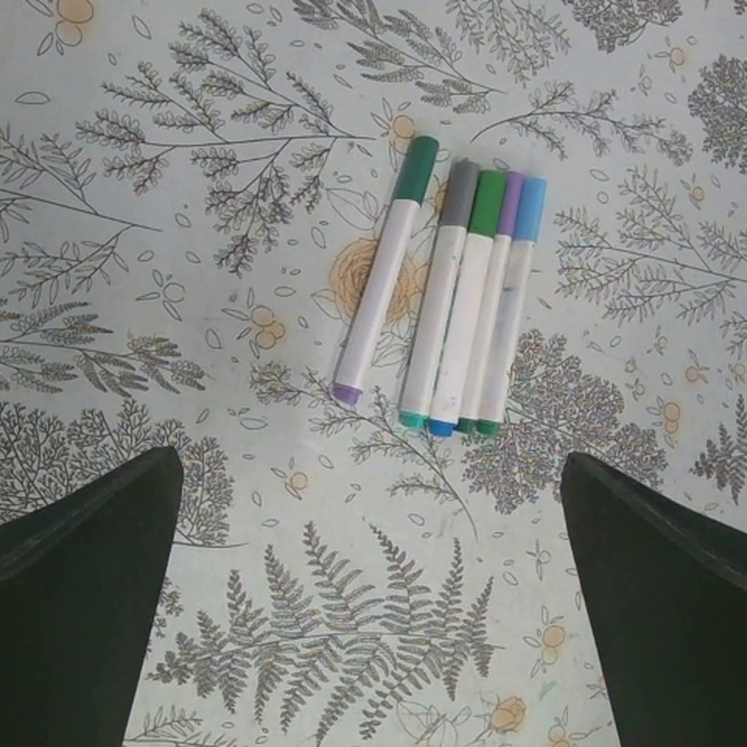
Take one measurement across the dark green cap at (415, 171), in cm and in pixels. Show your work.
Actual span ≈ 3.0 cm
Edges: (408, 198), (426, 135)
Span in pixels = sqrt((426 - 408)^2 + (198 - 135)^2) = 66 px
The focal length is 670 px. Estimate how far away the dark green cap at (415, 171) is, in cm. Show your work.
Distance from the camera = focal length * actual span / span in pixels = 670 * 3.0 / 66 = 30.5 cm
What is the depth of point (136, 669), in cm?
12.5
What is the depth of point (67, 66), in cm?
25.5
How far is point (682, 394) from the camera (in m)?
0.36
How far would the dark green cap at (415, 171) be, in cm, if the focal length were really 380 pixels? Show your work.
Distance from the camera = focal length * actual span / span in pixels = 380 * 3.0 / 66 = 17.3 cm
